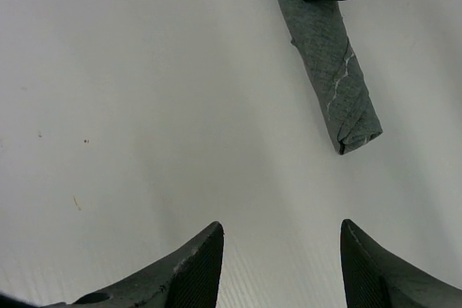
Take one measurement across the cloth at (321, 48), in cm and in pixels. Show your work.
Actual size ≈ 4.5 cm
Endpoints: (302, 56), (348, 39)
Size in the image = √((348 − 302)² + (56 − 39)²) = 49 px
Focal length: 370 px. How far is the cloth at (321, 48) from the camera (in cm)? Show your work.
Depth = focal length × actual size / size in the image = 370 × 4.5 / 49 = 34.0 cm
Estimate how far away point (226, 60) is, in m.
0.325
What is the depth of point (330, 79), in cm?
34.0
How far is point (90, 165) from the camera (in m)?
0.265
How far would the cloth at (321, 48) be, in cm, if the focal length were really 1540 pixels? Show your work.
Depth = focal length × actual size / size in the image = 1540 × 4.5 / 49 = 141.4 cm
